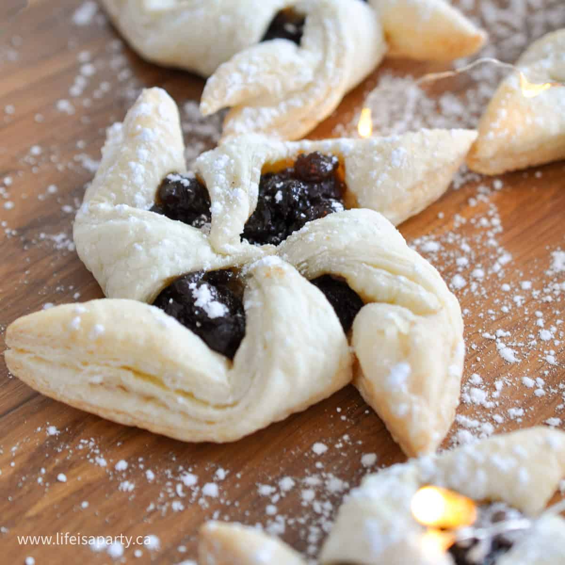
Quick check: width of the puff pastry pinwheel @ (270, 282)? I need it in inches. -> 3.1
